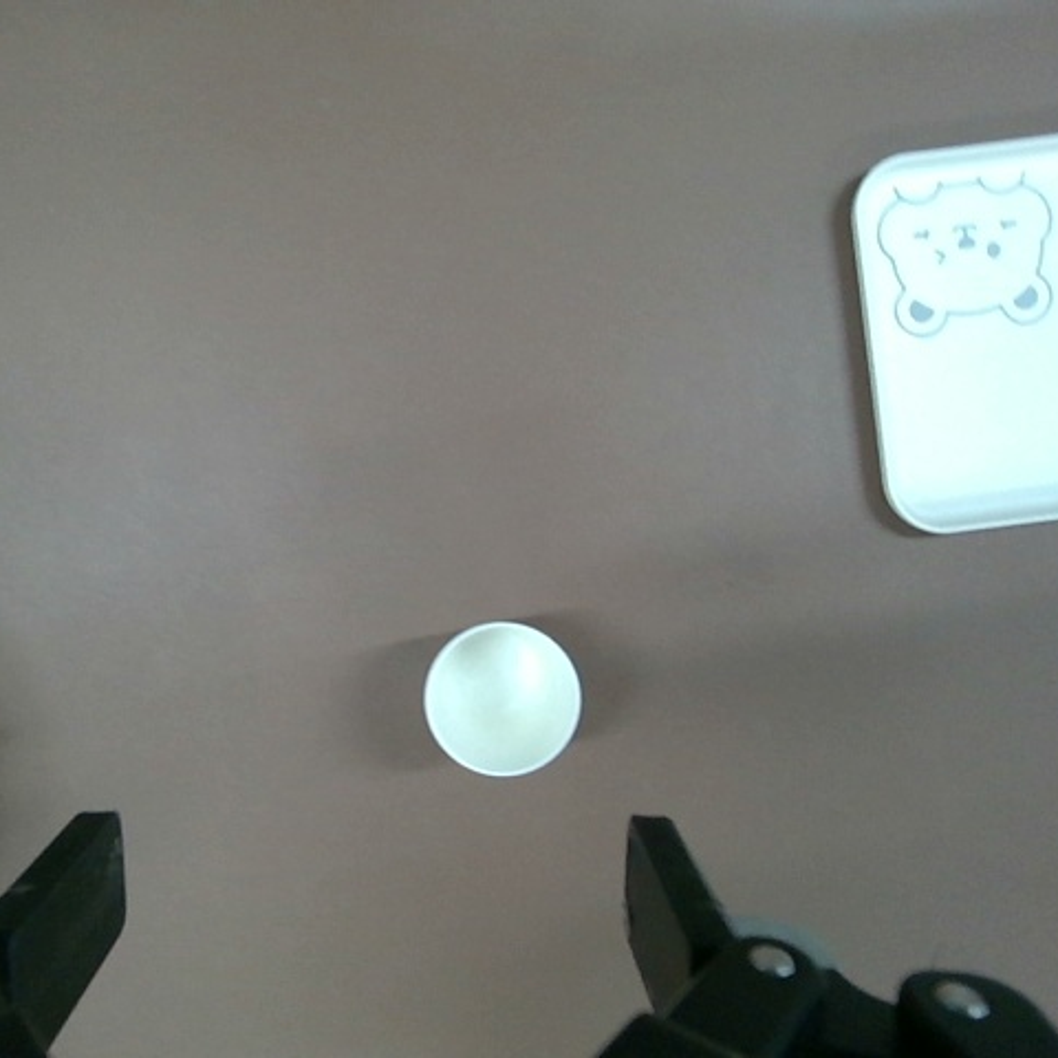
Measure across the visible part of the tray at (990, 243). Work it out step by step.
Physical size ≈ 22.3 cm
Edge pixels: (985, 145), (1030, 521)
Size in the image = √((1030 − 985)² + (521 − 145)²) = 379 px
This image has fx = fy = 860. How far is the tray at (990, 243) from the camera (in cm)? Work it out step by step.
Depth = focal length × physical size / size in the image = 860 × 22.3 / 379 = 50.6 cm
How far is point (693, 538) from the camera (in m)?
0.51
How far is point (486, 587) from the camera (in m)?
0.51
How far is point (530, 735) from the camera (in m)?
0.44
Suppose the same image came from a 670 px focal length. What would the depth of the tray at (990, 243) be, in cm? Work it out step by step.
Depth = focal length × physical size / size in the image = 670 × 22.3 / 379 = 39.4 cm
